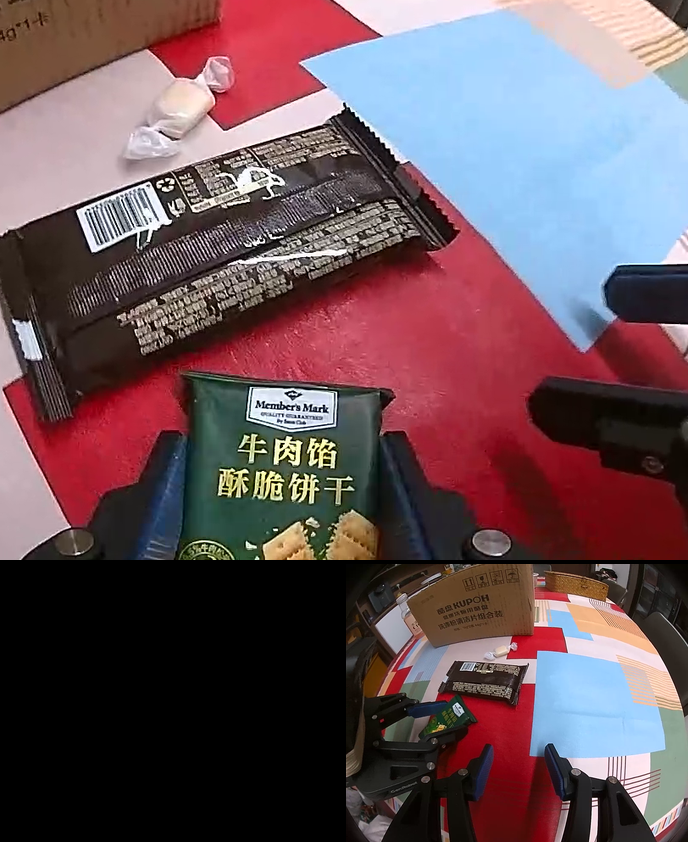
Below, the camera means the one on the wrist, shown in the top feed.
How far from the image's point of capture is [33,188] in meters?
0.153

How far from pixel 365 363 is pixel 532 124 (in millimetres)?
139

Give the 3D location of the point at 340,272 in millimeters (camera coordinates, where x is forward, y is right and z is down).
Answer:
(144, -1, -2)

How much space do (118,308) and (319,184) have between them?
6.7cm

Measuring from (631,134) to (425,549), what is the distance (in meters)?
0.236

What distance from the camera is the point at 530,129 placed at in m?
0.210

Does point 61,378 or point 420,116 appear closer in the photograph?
point 61,378

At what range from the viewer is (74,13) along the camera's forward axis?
15.7cm

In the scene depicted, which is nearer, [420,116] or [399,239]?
[399,239]

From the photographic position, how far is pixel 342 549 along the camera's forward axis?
102 mm

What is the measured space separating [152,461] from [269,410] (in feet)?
0.096

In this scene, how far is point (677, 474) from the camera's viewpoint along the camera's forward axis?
8.5 centimetres

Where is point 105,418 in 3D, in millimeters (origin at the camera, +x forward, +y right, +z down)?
(121, -61, 36)

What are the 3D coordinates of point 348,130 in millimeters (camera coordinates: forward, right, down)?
(169, 2, -49)

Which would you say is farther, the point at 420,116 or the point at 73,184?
the point at 420,116

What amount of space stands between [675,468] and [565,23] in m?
0.289

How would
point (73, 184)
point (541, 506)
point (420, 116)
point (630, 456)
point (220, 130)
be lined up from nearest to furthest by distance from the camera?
point (630, 456) → point (541, 506) → point (73, 184) → point (220, 130) → point (420, 116)

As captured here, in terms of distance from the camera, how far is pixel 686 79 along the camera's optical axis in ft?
0.950

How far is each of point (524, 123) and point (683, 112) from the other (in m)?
0.146

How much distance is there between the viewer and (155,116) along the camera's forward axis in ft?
0.549

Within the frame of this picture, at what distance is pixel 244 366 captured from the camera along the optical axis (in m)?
0.135

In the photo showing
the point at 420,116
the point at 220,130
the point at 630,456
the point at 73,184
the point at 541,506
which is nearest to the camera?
the point at 630,456

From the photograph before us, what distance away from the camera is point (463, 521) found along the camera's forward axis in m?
0.085
